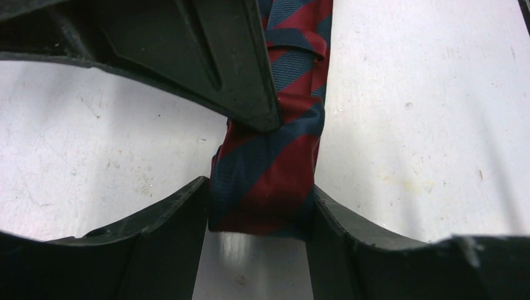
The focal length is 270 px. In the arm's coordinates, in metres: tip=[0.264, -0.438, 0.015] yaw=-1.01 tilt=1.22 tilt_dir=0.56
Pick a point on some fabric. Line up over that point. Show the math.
Fabric: at (264, 162)
Spot straight below the gripper: (254, 184)
Offset right in the picture ≈ 0.005 m
Offset up in the picture ≈ -0.001 m
Picture right, in the arm's axes = (cos(yaw), sin(yaw)) = (cos(-1.01), sin(-1.01)) = (0.532, -0.847)
Picture up, in the arm's axes = (-sin(yaw), cos(yaw)) = (0.847, 0.532)
Move = offset right · picture right + offset up · picture up = 0.005 · (0.532, -0.847) + (-0.001) · (0.847, 0.532) = (0.002, -0.005) m
Target = tip + move = (0.264, -0.438) + (0.002, -0.005) = (0.266, -0.443) m
Length of the move = √(0.002² + (-0.005)²) = 0.005 m
Lined up before the move (within 0.02 m)? 0.005 < 0.02, so yes
